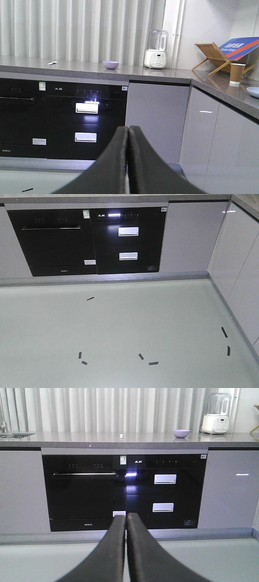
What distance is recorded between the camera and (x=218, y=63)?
1.858 meters

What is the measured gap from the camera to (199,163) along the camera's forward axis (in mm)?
1307

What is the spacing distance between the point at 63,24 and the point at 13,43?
1.758 feet

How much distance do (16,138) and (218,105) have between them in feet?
4.712

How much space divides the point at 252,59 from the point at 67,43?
1683 millimetres

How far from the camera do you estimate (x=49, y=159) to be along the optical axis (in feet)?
5.240

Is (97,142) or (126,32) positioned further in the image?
(126,32)

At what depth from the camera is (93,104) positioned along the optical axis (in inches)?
59.30

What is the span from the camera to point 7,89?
144.1 centimetres

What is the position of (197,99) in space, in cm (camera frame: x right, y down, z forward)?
(46.8, 6.4, 138.7)

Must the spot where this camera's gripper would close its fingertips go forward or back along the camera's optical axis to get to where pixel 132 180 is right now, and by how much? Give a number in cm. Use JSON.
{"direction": "back", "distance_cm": 3.1}

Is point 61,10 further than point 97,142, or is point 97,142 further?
point 61,10

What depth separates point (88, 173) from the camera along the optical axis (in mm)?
70

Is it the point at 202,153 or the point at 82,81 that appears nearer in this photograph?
the point at 202,153

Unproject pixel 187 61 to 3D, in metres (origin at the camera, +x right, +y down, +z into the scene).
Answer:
(0.605, -0.301, 2.104)

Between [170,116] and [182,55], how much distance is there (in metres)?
0.806

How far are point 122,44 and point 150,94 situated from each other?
747mm

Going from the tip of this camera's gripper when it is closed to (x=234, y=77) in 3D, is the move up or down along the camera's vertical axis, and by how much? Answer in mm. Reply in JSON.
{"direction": "up", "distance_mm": 117}

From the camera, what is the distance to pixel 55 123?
5.008 ft

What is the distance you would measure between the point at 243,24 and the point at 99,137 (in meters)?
1.637

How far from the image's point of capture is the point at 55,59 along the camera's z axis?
6.569 feet

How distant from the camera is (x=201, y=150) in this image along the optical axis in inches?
50.51

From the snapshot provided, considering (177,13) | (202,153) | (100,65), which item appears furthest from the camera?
(177,13)

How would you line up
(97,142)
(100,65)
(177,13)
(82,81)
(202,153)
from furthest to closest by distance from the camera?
1. (177,13)
2. (100,65)
3. (97,142)
4. (82,81)
5. (202,153)

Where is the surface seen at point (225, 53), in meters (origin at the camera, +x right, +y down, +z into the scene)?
(0.860, -0.333, 1.806)

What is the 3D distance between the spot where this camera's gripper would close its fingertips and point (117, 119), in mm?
1441

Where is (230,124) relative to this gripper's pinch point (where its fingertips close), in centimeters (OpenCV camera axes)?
(49.3, 13.5, 87.1)
